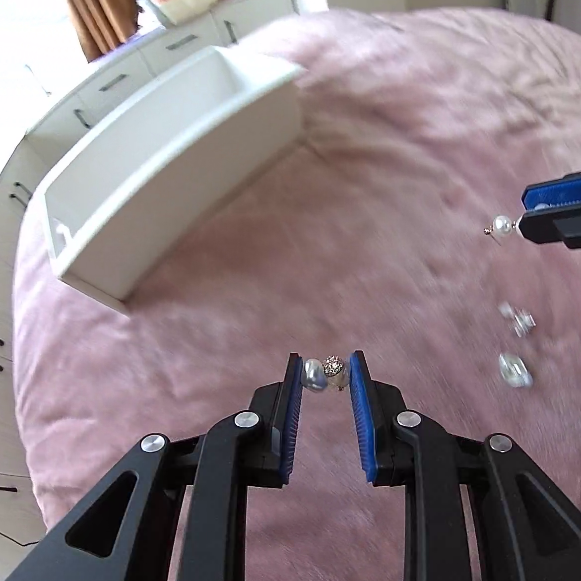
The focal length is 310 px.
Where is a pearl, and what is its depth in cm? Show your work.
Location: (313, 377)
Edge pixels: (314, 358), (314, 391)
Size in pixels = 391 - 358 = 33 px
Real size ~ 1.2 cm
Depth = focal length * real size / size in pixels = 310 * 1.2 / 33 = 11.3 cm
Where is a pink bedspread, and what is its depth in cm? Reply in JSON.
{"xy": [357, 245], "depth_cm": 25.3}
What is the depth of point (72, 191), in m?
0.27
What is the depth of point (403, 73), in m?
0.28
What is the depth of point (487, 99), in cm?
24.7
